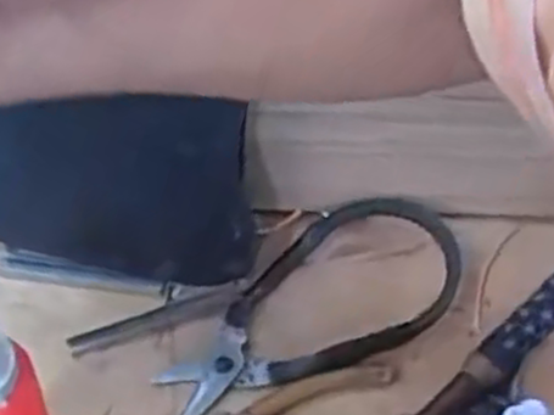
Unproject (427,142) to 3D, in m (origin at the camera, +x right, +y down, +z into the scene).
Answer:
(0.096, -0.042, 0.621)

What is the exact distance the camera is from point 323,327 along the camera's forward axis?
2.144 feet

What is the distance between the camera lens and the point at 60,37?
37.3 centimetres

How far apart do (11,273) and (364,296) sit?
0.807 ft

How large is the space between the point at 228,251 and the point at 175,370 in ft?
0.275

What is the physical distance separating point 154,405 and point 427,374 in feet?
0.587

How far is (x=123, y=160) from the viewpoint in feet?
1.692

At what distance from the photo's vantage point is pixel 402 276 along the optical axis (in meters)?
0.663

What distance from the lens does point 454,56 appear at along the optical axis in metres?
0.380

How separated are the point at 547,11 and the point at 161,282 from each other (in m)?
0.354

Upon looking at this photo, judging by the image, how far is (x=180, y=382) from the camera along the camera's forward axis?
1.903ft

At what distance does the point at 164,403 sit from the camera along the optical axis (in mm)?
575

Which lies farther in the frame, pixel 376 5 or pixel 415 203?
pixel 415 203

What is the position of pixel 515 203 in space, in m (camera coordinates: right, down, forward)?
(0.164, -0.002, 0.673)

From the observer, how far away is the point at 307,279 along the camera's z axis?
2.126ft

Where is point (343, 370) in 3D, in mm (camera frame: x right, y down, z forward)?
(41, 104, 596)

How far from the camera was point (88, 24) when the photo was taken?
37.0 centimetres

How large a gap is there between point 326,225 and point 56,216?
0.186 metres

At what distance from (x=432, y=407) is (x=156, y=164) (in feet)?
0.757
